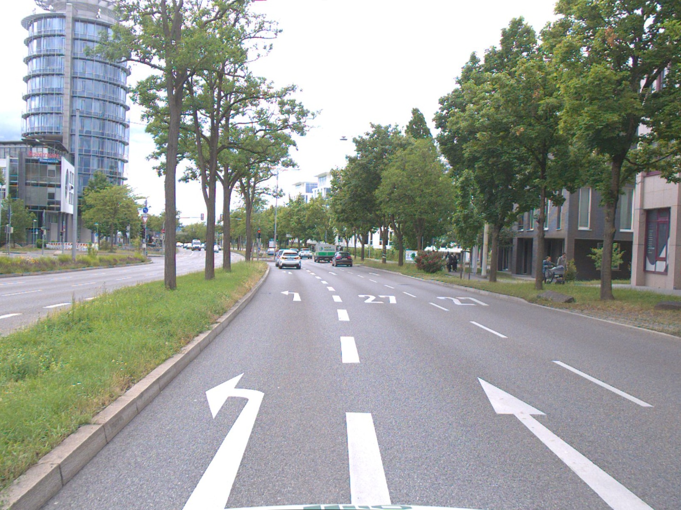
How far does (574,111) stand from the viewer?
19.0 m

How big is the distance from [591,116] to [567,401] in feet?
41.7

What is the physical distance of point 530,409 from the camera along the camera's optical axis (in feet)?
22.2

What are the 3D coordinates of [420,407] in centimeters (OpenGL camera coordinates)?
(78, -143, -678)

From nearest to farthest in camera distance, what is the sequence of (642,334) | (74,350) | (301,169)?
(74,350), (642,334), (301,169)

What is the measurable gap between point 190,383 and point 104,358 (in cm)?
104

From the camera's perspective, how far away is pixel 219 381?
7.77m

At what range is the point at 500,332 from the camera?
13623 millimetres

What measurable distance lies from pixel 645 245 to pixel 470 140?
34.1ft

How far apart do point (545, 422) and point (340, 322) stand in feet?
28.8

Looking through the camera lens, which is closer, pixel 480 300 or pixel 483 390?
pixel 483 390

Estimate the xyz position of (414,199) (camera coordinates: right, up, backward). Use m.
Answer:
(5.98, 4.23, -55.47)

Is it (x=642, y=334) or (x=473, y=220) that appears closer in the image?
(x=642, y=334)

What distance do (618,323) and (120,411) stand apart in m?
13.4

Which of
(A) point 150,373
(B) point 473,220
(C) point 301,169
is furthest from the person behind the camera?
(B) point 473,220

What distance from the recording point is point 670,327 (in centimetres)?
1491

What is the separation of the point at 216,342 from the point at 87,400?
534 cm

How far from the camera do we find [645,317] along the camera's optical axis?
1762 cm

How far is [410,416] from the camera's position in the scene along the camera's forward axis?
642 cm

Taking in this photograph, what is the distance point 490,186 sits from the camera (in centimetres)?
3350

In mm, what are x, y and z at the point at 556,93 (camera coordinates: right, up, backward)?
(7418, 5295, -23827)

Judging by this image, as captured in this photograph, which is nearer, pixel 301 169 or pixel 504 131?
pixel 504 131

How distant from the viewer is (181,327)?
1039cm
